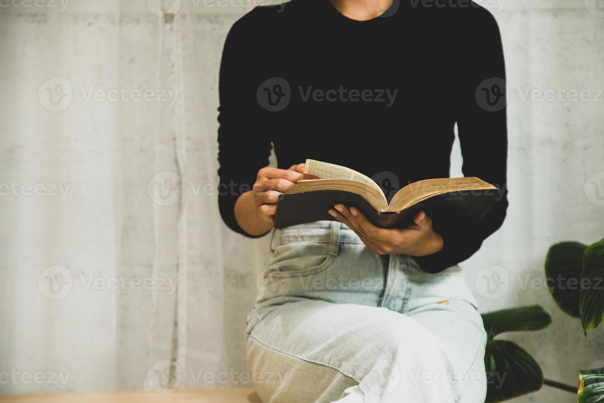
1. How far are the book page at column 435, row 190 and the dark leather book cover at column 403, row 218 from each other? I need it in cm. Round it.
Around 8 centimeters.
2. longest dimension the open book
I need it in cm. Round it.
About 30 centimeters.
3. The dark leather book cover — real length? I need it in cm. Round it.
About 31 centimeters.
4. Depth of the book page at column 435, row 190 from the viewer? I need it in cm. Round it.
It's 88 centimeters away.
